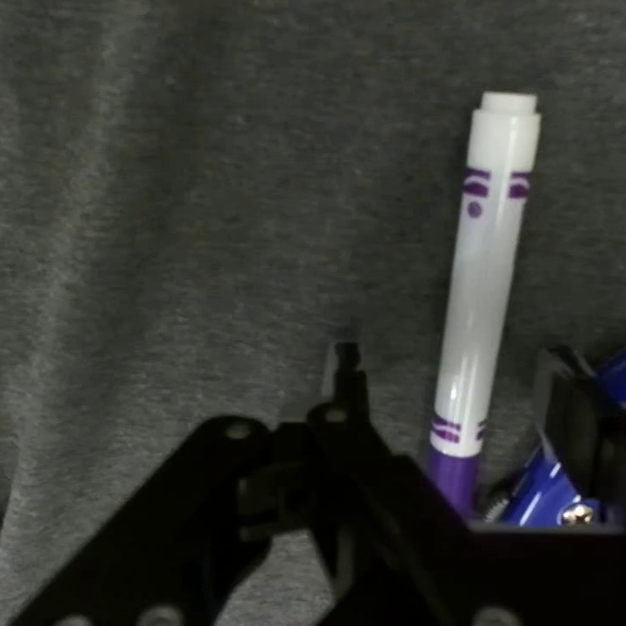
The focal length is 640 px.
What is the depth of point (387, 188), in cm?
16.5
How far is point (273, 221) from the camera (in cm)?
16.9
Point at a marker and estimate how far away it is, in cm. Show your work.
Location: (503, 120)
Opposite edges: (449, 298), (506, 306)
Span in the image = sqrt((506 - 449)^2 + (306 - 298)^2) = 58 px
Actual span ≈ 1.4 cm
Distance from the camera = focal length * actual span / span in the image = 640 * 1.4 / 58 = 15.4 cm
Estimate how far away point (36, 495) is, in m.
0.194
